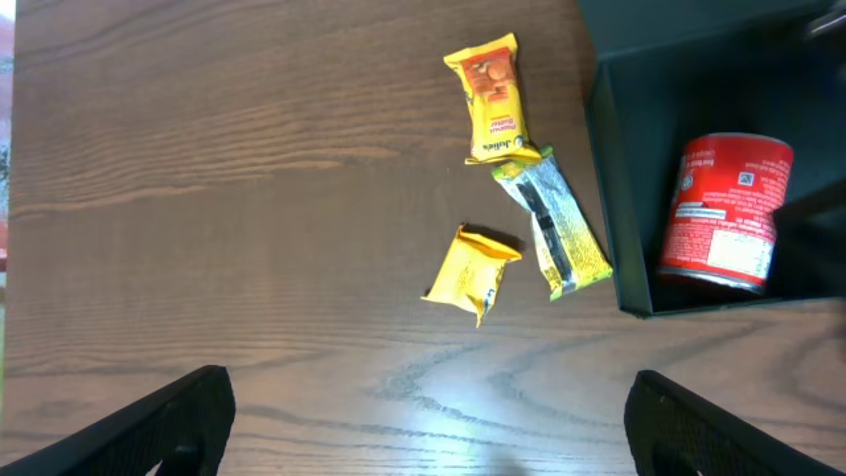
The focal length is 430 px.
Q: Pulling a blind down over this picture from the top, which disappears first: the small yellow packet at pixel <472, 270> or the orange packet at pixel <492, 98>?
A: the orange packet
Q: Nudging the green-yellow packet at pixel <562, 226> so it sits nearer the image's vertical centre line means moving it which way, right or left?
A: left
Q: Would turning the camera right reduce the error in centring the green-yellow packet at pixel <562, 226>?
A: yes
